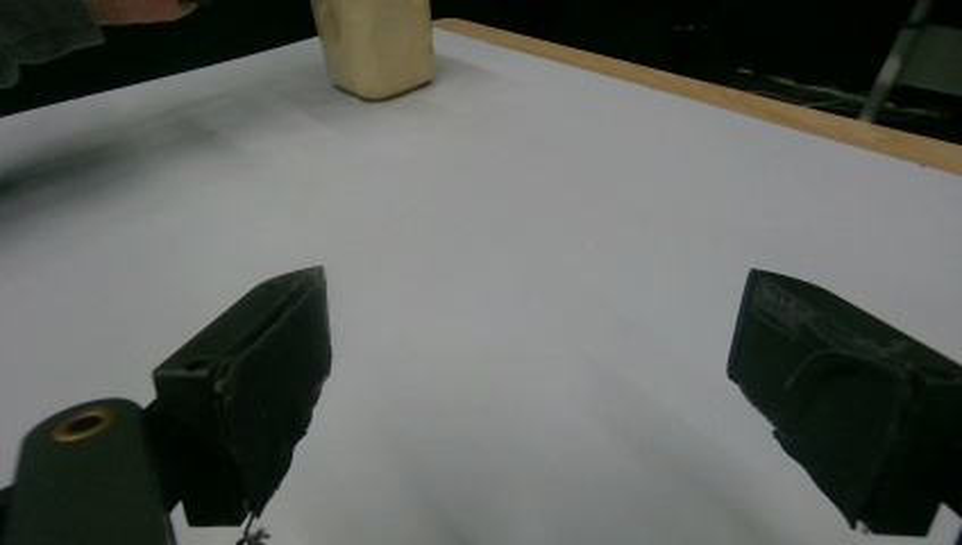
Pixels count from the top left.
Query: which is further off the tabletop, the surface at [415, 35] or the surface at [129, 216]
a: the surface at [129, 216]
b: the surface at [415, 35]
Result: b
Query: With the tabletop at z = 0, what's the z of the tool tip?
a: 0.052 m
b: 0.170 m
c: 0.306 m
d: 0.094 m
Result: d
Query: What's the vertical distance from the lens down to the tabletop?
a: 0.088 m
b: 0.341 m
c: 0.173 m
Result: c
